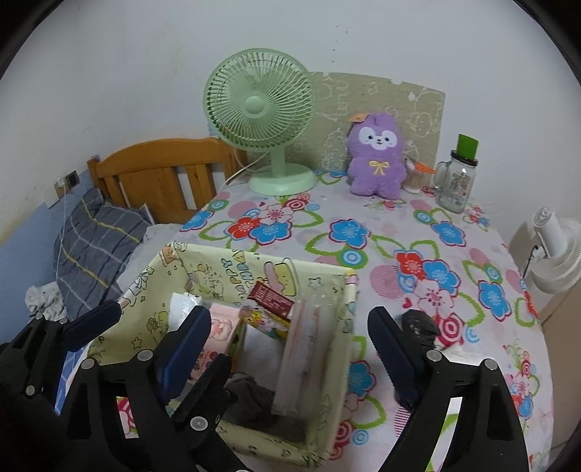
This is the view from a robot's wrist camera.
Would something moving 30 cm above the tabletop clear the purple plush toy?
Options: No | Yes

Yes

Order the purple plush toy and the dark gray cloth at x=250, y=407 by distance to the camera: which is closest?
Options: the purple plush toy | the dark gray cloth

the dark gray cloth

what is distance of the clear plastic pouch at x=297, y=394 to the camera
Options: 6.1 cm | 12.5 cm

12.5 cm

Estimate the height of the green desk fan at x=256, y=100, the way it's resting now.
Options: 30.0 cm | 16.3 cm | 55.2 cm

30.0 cm

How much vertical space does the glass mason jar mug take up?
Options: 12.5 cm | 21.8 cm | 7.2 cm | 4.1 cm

12.5 cm

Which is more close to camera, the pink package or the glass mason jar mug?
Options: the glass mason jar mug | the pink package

the pink package

